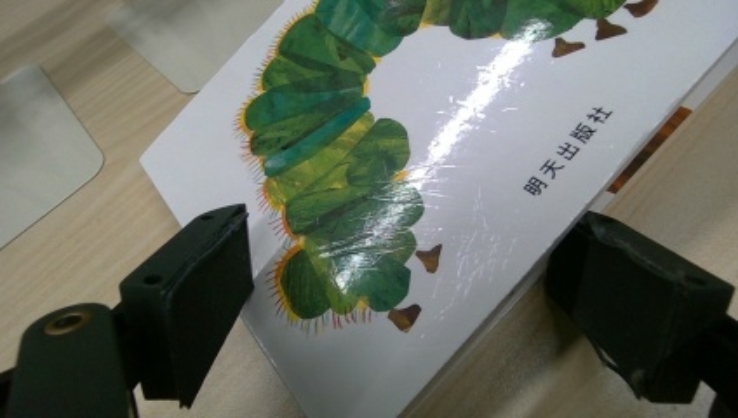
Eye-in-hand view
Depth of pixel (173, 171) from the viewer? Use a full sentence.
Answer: The camera sees pixel (173, 171) at a depth of 123 mm.
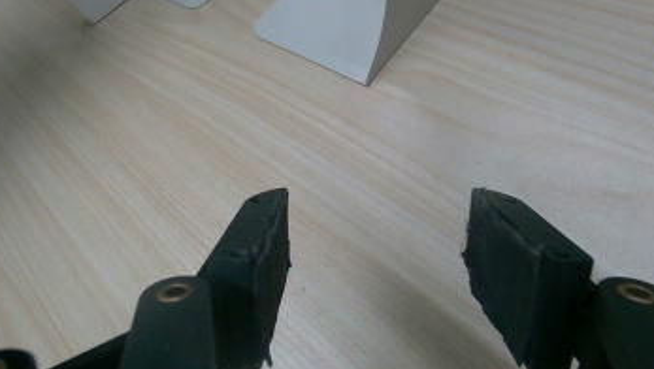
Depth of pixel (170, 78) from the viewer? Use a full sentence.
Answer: The camera sees pixel (170, 78) at a depth of 232 mm.
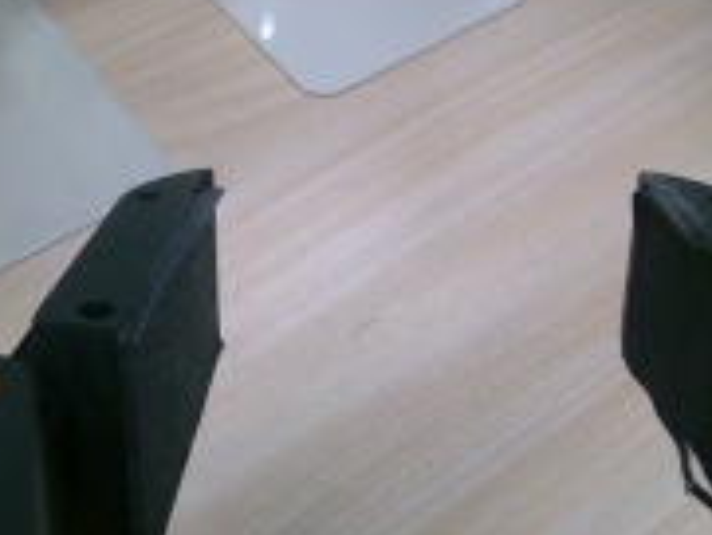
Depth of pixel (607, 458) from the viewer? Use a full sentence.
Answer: The camera sees pixel (607, 458) at a depth of 193 mm.
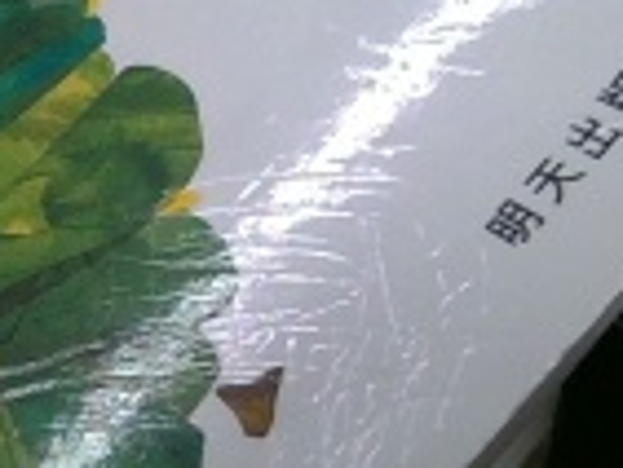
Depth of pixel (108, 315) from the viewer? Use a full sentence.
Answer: The camera sees pixel (108, 315) at a depth of 85 mm.
